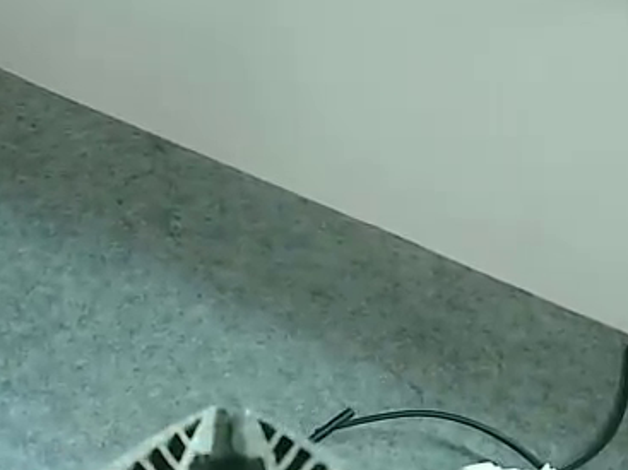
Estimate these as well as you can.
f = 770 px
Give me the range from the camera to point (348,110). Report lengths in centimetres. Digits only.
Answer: 46.6
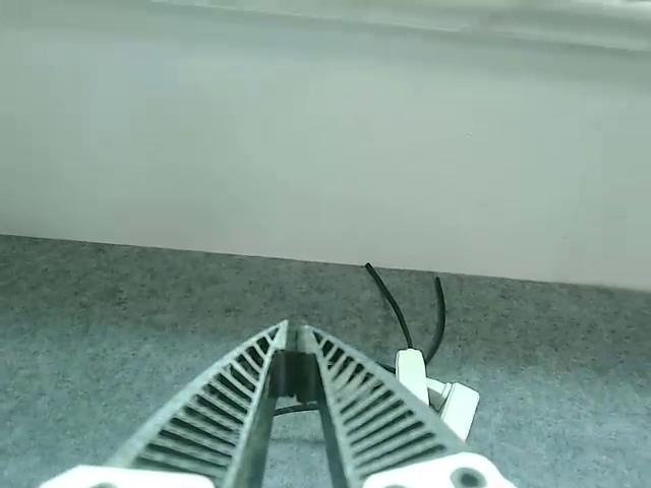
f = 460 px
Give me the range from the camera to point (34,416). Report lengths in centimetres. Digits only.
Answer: 33.2
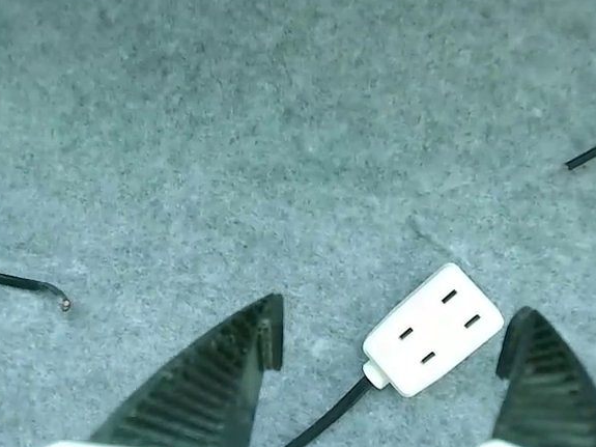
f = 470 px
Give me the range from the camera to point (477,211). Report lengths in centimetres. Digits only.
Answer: 18.5
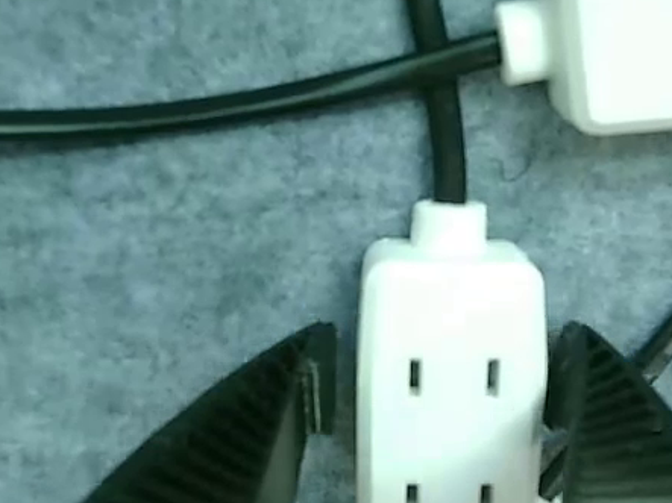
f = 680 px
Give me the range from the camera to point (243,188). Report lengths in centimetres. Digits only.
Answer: 11.9
